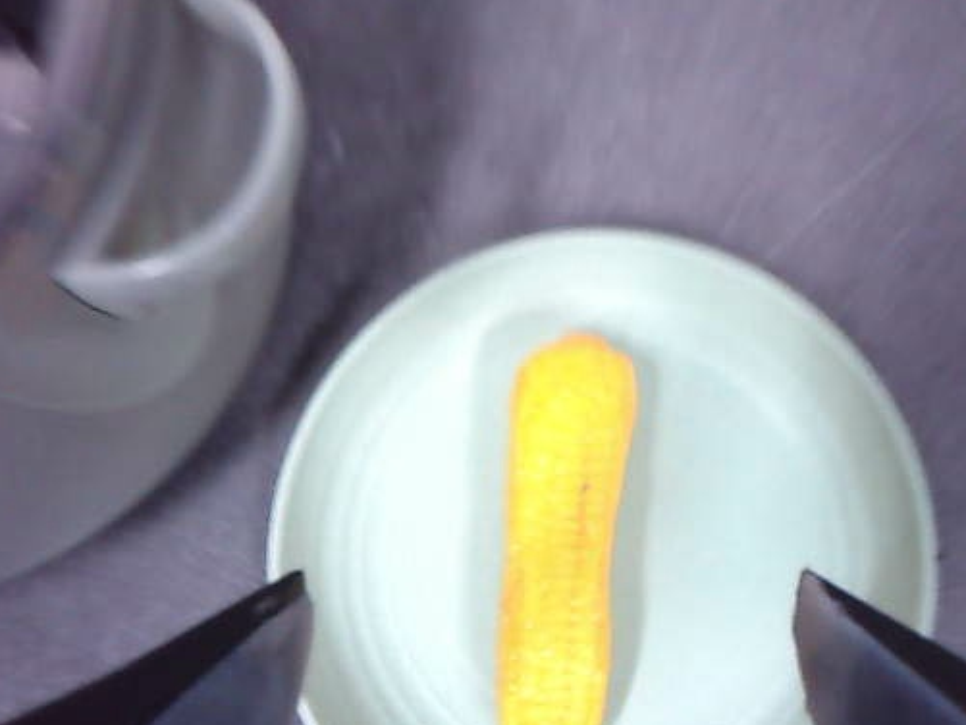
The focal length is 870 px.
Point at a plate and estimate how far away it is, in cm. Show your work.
Position in the image: (774, 467)
Edge pixels: (268, 559), (934, 559)
Apparent span = 934 - 268 = 666 px
Actual span ≈ 19.9 cm
Distance from the camera = focal length · actual span / apparent span = 870 · 19.9 / 666 = 26.0 cm
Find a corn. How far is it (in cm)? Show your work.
Position in the image: (571, 413)
Edge pixels: (506, 559), (607, 569)
Apparent span = √((607 - 506)² + (569 - 559)²) = 101 px
Actual span ≈ 3.0 cm
Distance from the camera = focal length · actual span / apparent span = 870 · 3.0 / 101 = 25.8 cm
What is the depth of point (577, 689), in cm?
24.4
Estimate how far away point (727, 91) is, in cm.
31.9
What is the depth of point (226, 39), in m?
0.189
